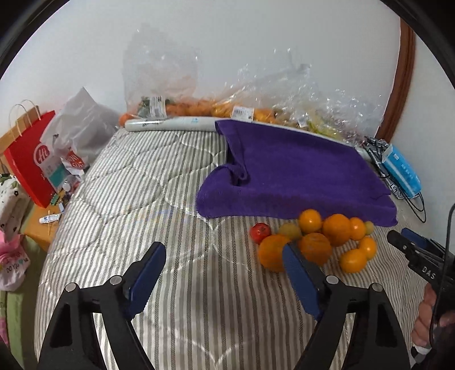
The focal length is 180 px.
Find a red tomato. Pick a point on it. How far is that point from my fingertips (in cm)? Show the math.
Where the fingertips would meet: pixel (224, 243), depth: about 13.1 cm
Red tomato: pixel (260, 232), depth: about 19.1 cm
Ahead = object depth - fingertip depth = 19.1 - 13.1 = 6.0 cm
Right of the fingertips: about 4.1 cm
Down from the fingertips: about 0.4 cm
Distance = sqrt(ahead^2 + right^2 + down^2) = sqrt(6.0^2 + 4.1^2 + 0.4^2) = 7.3 cm
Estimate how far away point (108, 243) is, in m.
0.177
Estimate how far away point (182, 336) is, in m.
0.121
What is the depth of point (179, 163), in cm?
28.8
